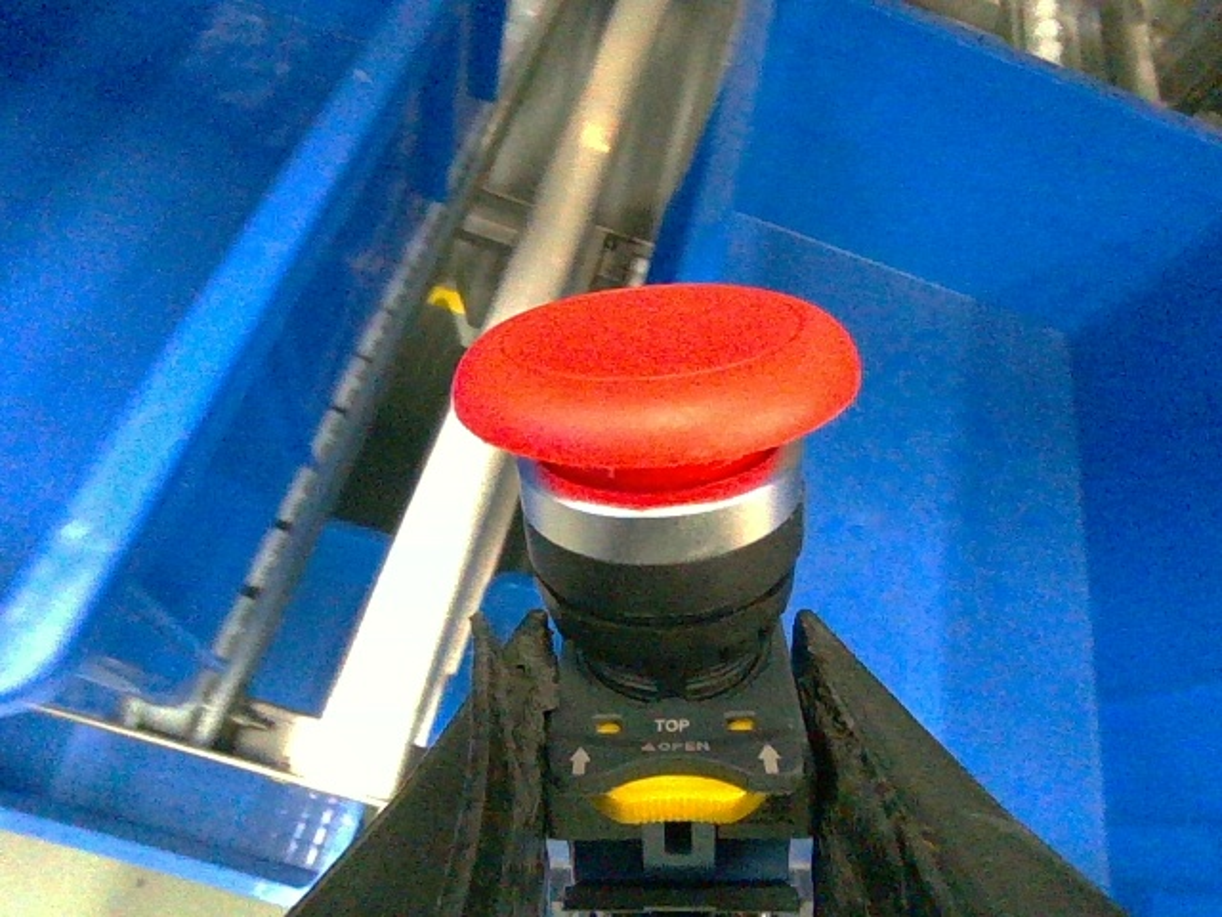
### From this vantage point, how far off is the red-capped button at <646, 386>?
2.6 inches

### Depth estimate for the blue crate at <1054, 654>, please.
17.0 inches

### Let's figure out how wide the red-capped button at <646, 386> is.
1.6 inches

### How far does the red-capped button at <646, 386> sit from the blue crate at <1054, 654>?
17.9 inches

